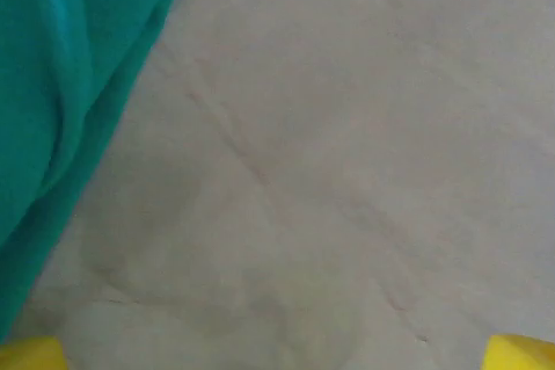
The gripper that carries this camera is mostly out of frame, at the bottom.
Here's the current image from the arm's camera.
Q1. How much more forward travel do the fingers need to be level with the teal-green garment near (37, 7)? Give it in cm.
A1. 2.8

Q2. Before grasping the teal-green garment near (37, 7), what lateral and vertical alignment move is needed? Give it in cm.
A2. 4.7 to the left / 6.5 up

